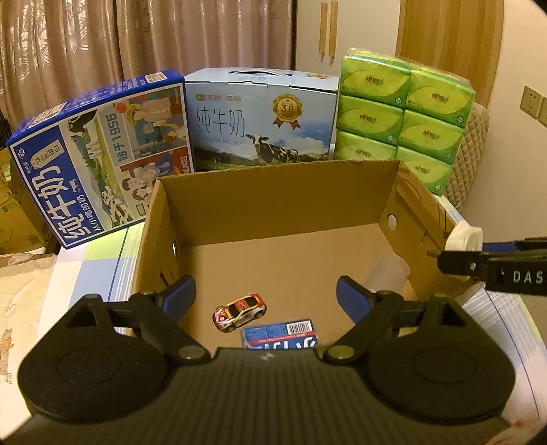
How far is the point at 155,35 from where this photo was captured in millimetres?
878

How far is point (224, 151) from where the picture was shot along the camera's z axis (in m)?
0.444

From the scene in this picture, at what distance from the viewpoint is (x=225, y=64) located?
3.435ft

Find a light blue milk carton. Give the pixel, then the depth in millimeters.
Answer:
(260, 120), 386 millimeters

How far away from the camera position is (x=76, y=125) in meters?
0.249

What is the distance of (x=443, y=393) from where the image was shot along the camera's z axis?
38 mm

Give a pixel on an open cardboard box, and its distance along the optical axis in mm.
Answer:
[274,205], 346 mm

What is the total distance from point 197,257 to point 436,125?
0.481 m

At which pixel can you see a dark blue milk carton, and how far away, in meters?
(99, 154), 0.296 meters

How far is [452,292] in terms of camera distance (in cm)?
23.4

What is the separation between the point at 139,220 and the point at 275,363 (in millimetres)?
419

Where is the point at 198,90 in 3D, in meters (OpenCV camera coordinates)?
(-0.116, -0.211, 0.374)

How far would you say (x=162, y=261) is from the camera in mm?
253

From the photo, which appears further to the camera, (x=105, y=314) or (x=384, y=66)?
(x=384, y=66)

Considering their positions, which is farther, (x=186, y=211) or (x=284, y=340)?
(x=186, y=211)

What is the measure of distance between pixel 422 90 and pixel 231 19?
976 millimetres

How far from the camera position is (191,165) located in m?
0.394

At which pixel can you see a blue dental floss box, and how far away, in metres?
(280, 334), 0.268 metres

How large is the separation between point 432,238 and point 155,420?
0.331m

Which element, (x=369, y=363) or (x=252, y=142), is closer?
(x=369, y=363)

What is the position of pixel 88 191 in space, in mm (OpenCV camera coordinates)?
(-275, -42, 319)

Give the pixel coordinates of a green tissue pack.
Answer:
(407, 117)
